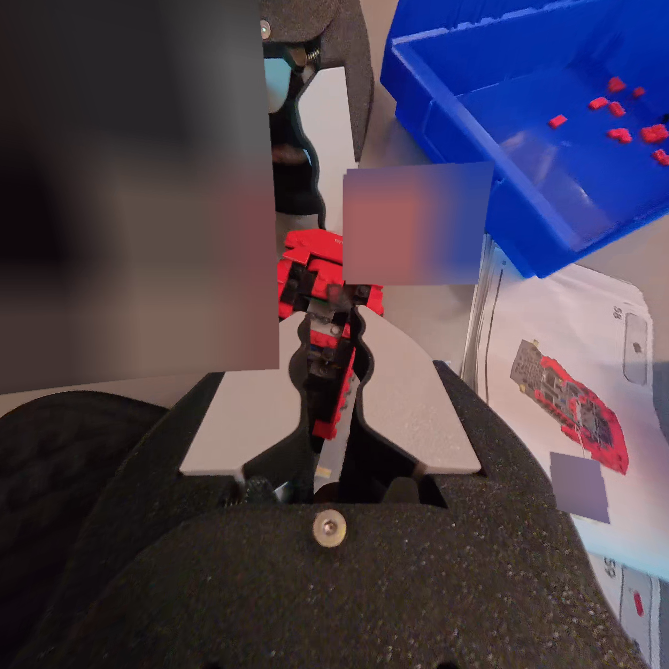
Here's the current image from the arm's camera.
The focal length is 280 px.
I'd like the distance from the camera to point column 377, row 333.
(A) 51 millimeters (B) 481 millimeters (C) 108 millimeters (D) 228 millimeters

C

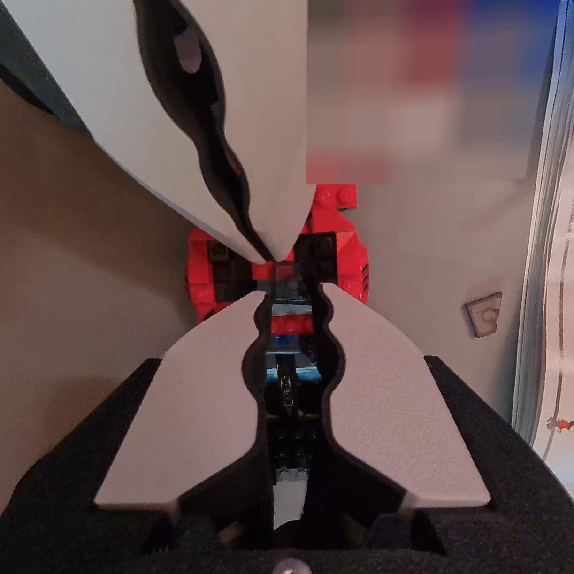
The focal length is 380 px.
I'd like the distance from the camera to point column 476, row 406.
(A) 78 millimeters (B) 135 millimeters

A

